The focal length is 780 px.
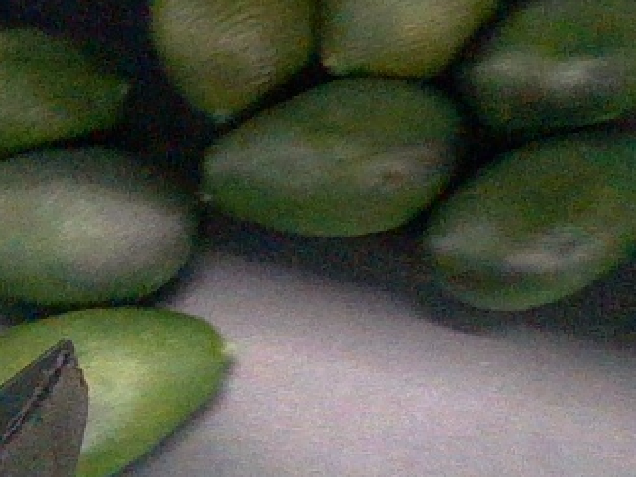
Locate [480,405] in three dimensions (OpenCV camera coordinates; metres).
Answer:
(0.056, 0.058, 0.274)

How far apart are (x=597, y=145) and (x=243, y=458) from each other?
160 millimetres

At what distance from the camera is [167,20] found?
267 millimetres

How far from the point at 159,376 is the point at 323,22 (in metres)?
0.133

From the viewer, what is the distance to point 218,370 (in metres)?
0.259

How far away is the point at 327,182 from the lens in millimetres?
253

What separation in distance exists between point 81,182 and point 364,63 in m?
0.105

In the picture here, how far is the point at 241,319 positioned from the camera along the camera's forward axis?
0.281 m

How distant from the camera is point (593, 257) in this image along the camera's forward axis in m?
0.250

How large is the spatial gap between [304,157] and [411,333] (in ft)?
0.250

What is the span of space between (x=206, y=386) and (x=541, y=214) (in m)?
0.121

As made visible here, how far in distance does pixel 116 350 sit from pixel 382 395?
0.093 meters

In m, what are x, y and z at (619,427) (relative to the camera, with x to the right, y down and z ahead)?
(0.104, 0.065, 0.272)

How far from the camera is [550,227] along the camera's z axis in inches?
9.72

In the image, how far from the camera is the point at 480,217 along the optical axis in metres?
0.253

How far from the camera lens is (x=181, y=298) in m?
0.282

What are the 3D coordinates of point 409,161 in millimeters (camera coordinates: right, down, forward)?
(31, -26, 258)

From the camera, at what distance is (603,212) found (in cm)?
24.9
